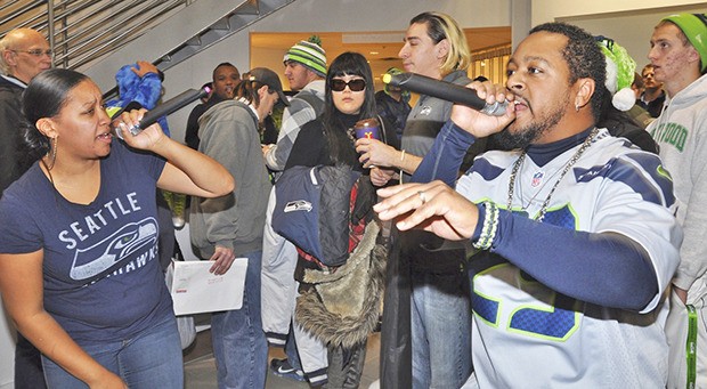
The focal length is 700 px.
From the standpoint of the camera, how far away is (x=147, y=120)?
216 centimetres

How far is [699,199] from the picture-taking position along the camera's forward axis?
2.51 metres

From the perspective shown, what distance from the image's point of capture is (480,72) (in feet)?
43.6

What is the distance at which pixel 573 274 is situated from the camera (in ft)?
4.00

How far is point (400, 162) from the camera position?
2818mm

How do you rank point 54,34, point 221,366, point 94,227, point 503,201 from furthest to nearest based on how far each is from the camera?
point 54,34
point 221,366
point 94,227
point 503,201

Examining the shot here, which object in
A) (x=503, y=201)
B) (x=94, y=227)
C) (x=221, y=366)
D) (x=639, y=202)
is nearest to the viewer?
(x=639, y=202)

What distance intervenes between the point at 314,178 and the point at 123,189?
1.04 m

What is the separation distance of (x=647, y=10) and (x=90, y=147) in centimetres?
657

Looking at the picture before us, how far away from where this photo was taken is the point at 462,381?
9.51ft

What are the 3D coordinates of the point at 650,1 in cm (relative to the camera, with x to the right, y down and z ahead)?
(299, -194, 708)

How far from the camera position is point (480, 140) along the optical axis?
2.75 m

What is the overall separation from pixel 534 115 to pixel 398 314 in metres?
1.36

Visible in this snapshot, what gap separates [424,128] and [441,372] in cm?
100

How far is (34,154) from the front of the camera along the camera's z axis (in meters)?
2.34

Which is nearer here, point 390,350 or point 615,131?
point 615,131

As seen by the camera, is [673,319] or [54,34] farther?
[54,34]

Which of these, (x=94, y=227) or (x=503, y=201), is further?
(x=94, y=227)

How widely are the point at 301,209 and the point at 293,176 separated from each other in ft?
0.57

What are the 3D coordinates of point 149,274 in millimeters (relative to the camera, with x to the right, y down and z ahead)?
(-701, 275, 2424)

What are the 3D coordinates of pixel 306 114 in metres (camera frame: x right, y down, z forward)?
(-0.26, -0.43, 3.80)

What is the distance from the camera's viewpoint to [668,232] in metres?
1.39

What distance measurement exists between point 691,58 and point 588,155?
1.58 m
